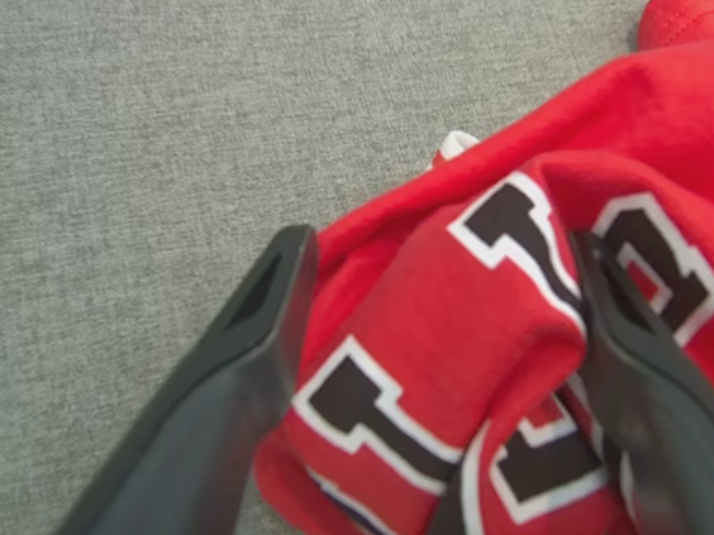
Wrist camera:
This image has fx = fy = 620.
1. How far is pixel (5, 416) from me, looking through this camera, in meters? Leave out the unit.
0.14
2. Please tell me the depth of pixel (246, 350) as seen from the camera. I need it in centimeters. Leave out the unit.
8
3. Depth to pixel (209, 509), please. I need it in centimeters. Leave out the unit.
7
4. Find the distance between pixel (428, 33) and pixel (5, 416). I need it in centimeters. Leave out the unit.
14
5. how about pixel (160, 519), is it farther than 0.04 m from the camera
yep
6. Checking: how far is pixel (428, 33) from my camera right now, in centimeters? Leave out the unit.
18
